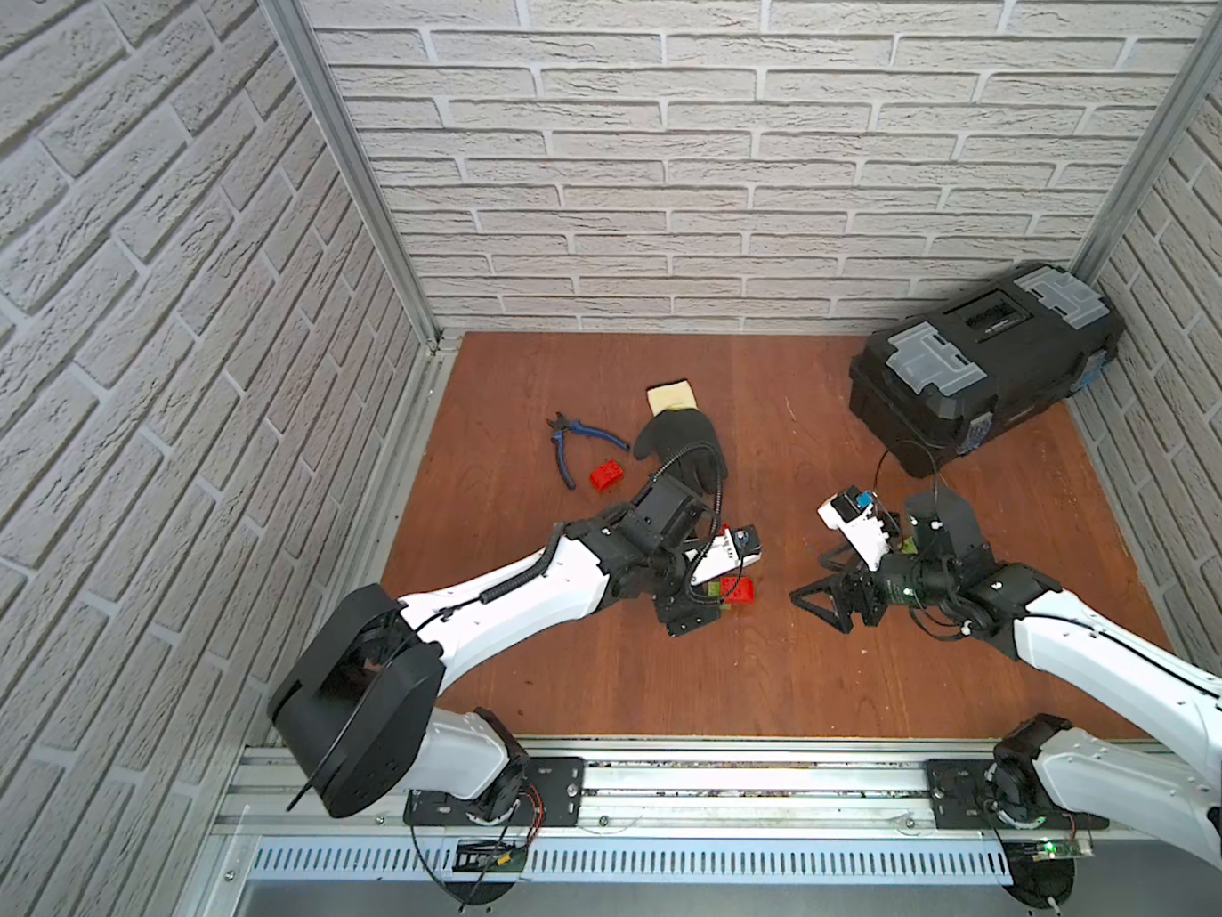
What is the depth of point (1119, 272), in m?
1.066
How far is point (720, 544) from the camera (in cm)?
75.0
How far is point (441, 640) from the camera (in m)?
0.454
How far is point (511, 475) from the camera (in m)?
1.039
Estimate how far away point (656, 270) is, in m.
1.164
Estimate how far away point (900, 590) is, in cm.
71.0
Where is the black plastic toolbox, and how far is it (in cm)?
(936, 384), 92.5 cm
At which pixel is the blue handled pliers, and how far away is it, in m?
(561, 426), 1.075 m
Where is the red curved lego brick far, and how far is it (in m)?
(609, 474), 1.014 m
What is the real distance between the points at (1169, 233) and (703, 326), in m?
0.761
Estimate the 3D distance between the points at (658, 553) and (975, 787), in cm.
46.2
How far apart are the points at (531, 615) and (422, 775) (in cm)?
16.5
